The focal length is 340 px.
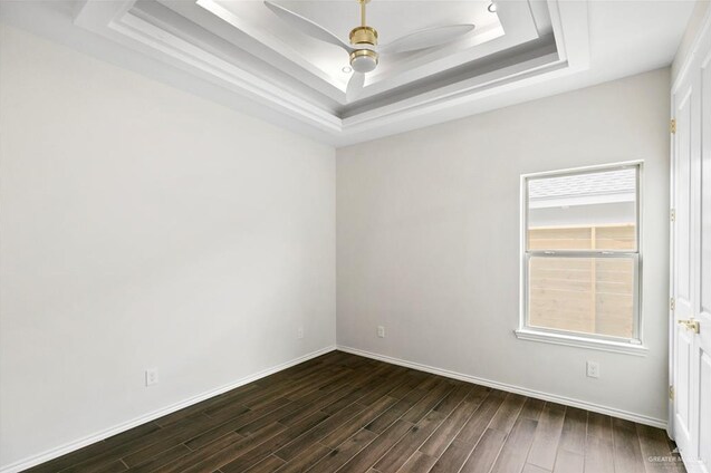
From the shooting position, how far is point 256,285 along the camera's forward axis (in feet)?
11.8

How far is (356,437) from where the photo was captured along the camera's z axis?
2524mm

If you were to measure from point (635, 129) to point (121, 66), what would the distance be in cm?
399

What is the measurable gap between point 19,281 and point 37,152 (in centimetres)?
84

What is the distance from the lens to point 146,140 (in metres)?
2.76

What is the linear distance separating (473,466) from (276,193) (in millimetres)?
3058

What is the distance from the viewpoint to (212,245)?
3.21 m

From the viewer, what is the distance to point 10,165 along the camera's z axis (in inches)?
83.3

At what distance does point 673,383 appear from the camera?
241 centimetres

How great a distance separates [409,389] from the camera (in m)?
3.34

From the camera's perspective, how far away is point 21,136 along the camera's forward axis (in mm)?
2158

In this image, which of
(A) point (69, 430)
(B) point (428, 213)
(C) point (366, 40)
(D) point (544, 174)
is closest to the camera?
(C) point (366, 40)

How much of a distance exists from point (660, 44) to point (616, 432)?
2.75 m

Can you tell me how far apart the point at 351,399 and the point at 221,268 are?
173 centimetres

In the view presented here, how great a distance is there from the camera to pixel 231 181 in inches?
134

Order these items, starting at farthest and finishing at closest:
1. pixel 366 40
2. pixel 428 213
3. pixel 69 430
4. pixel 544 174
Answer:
pixel 428 213, pixel 544 174, pixel 69 430, pixel 366 40

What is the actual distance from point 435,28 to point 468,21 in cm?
78

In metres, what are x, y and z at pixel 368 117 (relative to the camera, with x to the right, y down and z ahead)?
(0.14, -1.29, 3.71)

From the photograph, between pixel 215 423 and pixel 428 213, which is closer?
pixel 215 423

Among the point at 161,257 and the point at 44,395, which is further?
the point at 161,257

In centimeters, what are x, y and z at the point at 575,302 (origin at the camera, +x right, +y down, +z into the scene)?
(194, 59, 303)

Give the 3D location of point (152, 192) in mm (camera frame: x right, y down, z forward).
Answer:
(-1662, -361, 2796)

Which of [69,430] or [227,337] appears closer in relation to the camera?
[69,430]
